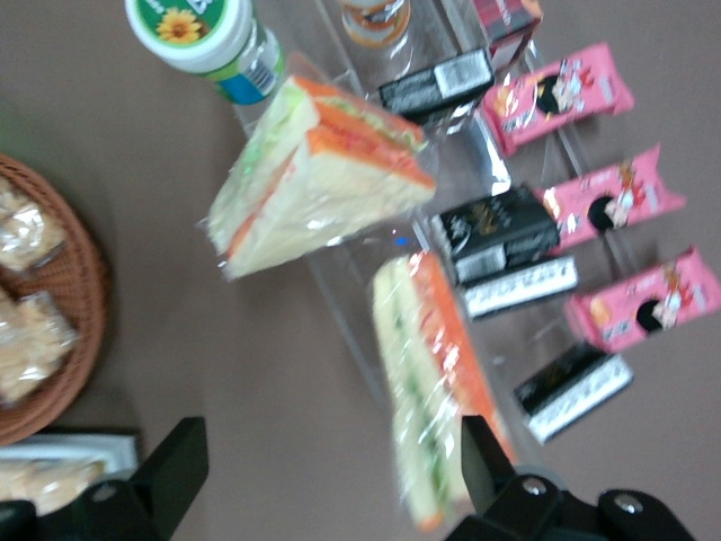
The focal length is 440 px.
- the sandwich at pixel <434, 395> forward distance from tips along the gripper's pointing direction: 6 cm.
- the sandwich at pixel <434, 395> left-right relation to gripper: Right.
